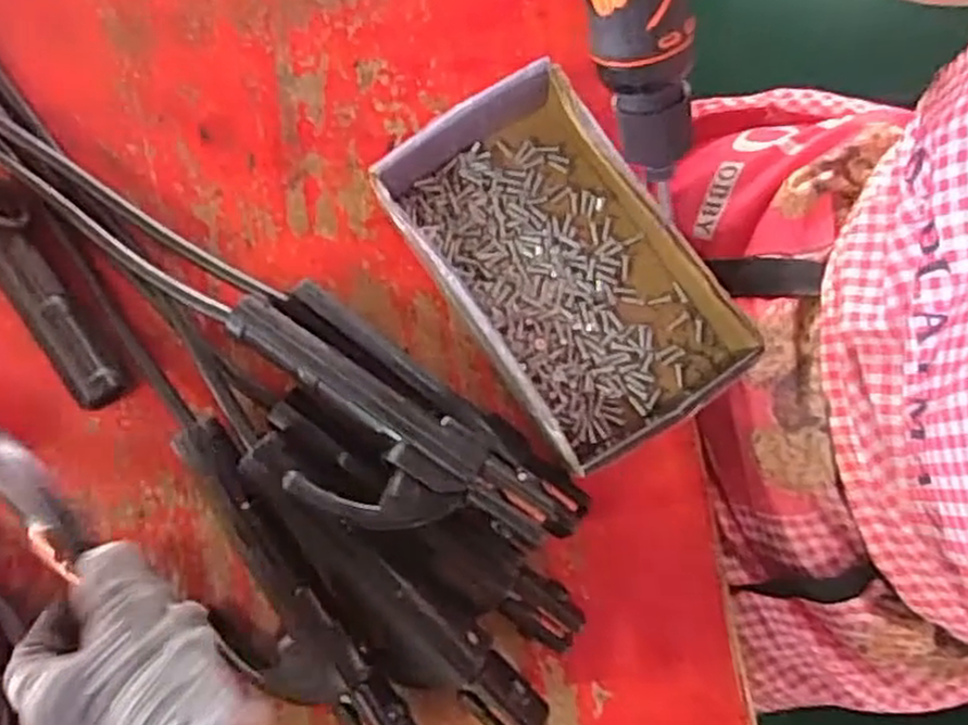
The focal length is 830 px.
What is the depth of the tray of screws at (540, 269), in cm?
46.7
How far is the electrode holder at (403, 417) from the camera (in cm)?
43.8
